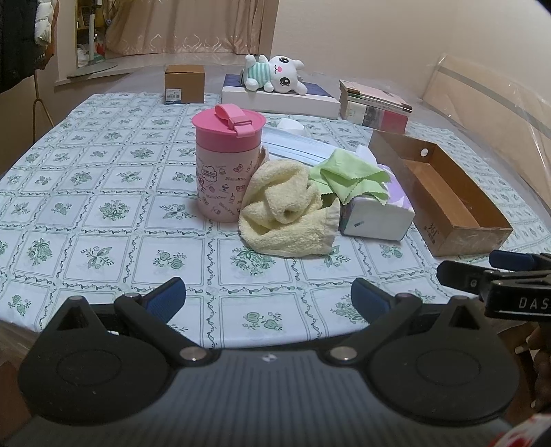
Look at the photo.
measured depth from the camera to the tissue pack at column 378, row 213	0.325 meters
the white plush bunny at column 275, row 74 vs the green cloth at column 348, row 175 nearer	the green cloth
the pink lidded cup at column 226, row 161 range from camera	0.294 meters
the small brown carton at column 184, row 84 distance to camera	0.659 meters
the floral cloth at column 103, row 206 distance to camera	0.331 meters
